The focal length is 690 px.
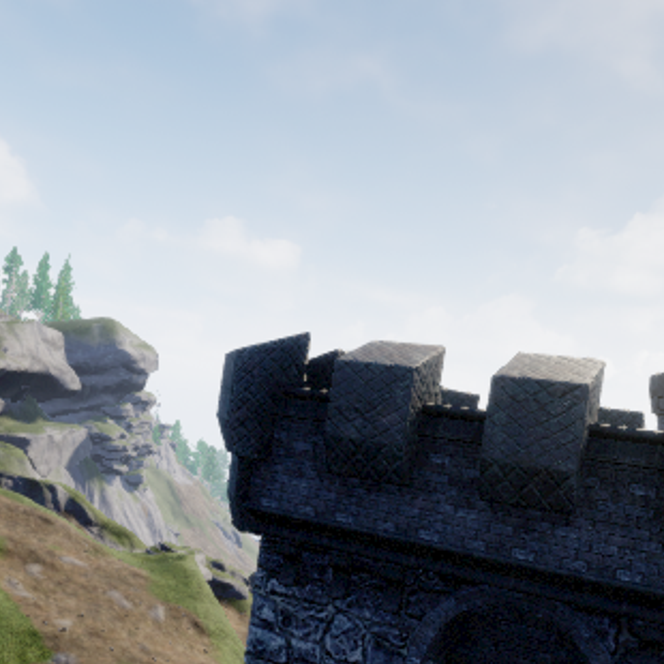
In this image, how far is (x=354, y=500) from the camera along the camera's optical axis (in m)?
10.8

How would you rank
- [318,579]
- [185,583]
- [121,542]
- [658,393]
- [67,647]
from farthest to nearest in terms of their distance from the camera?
[121,542] → [658,393] → [185,583] → [67,647] → [318,579]

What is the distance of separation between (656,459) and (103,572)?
4192 cm

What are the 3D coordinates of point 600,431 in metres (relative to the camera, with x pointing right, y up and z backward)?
(3.78, -1.45, -9.24)

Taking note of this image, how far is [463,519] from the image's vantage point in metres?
9.90

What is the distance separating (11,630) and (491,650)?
31.5 meters

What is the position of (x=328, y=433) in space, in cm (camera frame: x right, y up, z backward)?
(-3, -169, -1069)

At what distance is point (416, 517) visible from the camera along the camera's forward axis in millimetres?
10260

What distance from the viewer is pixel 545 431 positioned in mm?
9097

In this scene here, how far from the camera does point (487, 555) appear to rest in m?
9.55

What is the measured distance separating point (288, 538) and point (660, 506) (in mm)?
5985

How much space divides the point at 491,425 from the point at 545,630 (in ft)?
13.1

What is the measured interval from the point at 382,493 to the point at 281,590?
2847mm

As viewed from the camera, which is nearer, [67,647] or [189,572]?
[67,647]

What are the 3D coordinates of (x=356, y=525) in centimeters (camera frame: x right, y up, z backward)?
(40, -320, -1067)

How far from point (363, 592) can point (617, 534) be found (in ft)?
14.3

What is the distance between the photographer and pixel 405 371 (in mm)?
10270

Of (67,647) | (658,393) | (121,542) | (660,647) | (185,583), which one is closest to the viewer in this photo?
(660,647)

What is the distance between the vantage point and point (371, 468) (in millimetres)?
10414

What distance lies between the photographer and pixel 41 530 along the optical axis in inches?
1872

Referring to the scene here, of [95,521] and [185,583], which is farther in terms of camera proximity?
[95,521]

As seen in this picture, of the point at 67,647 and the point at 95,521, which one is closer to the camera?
the point at 67,647

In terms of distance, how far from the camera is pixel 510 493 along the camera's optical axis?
932 cm
